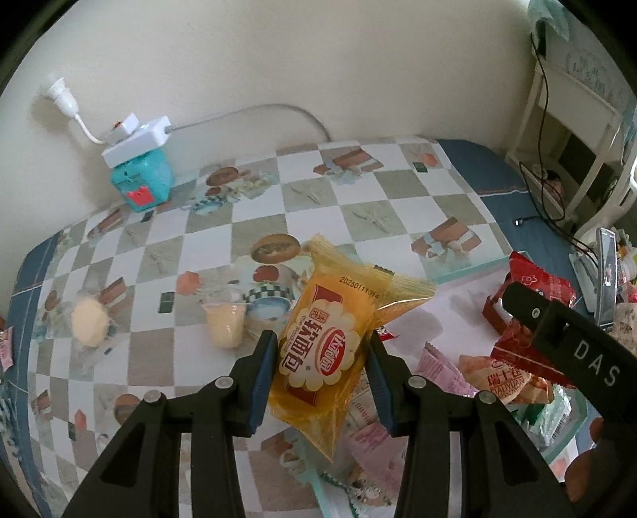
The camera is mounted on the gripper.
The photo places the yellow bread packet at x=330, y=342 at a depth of 0.103 meters.
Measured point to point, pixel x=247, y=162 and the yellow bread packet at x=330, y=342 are 0.339 meters apart.
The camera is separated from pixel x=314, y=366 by 0.101 meters.
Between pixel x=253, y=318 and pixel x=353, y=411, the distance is 0.121 meters.
